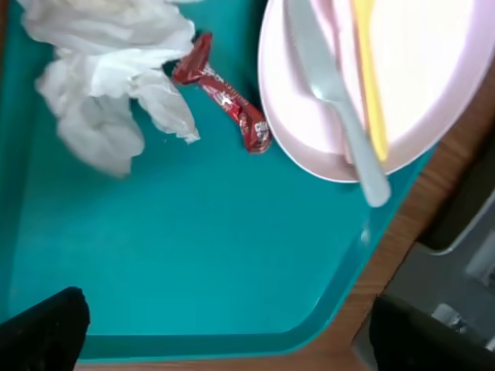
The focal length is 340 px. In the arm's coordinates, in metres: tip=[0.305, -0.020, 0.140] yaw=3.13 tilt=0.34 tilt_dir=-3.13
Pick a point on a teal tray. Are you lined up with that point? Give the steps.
Teal tray: at (204, 247)
Where the gripper would land: (155, 147)
Offset right in the picture ≈ 0.031 m
Offset up in the picture ≈ -0.088 m
Picture right, in the arm's axes = (cos(yaw), sin(yaw)) = (cos(3.13), sin(3.13)) = (-1.000, 0.012)
Picture up, in the arm's axes = (-sin(yaw), cos(yaw)) = (-0.012, -1.000)
Move = offset right × picture right + offset up × picture up = 0.031 × (-1.000, 0.012) + (-0.088) × (-0.012, -1.000) = (-0.030, 0.088) m
Target = tip + move = (0.305, -0.020) + (-0.030, 0.088) = (0.275, 0.068) m
Length of the move = √((-0.030)² + 0.088²) = 0.093 m
Lined up (within 0.02 m)? 0.093 ≥ 0.02, so no
